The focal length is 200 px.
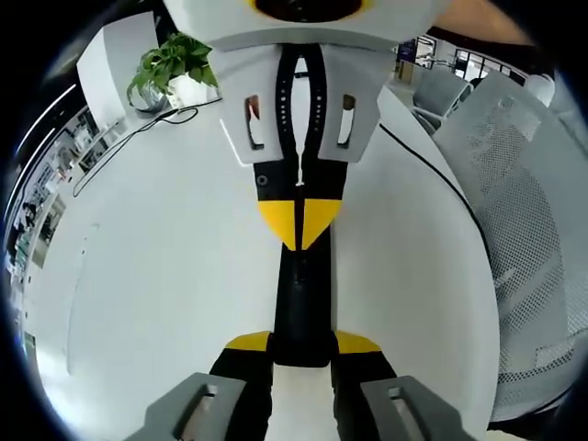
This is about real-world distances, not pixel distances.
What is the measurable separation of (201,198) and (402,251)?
0.724 feet

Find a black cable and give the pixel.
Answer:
(445, 178)

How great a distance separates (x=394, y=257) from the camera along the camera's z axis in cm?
15.5

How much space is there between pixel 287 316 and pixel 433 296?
0.122 meters

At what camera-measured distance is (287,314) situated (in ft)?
0.415

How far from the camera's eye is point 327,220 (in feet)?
0.386

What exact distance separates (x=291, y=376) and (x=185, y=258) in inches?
5.58

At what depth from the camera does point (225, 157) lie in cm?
24.3

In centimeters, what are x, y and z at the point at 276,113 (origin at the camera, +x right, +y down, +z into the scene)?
(-1.3, -5.6, 7.5)

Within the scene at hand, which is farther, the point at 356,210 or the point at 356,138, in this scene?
the point at 356,210

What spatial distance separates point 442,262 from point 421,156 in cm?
16.8

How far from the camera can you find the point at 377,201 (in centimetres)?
18.8

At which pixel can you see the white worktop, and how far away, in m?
(165,276), 0.153 m

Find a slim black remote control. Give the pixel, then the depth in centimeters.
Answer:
(299, 294), 13.2 centimeters

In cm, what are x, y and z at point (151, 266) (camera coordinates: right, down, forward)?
(-16.5, 3.3, 15.9)

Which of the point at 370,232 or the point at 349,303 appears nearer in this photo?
the point at 349,303

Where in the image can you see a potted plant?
(170,64)

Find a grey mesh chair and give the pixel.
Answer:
(525, 202)

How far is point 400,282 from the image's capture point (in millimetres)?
143

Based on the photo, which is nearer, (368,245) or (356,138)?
(356,138)

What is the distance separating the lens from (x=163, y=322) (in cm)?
12.9

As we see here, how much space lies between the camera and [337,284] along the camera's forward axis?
0.147 m
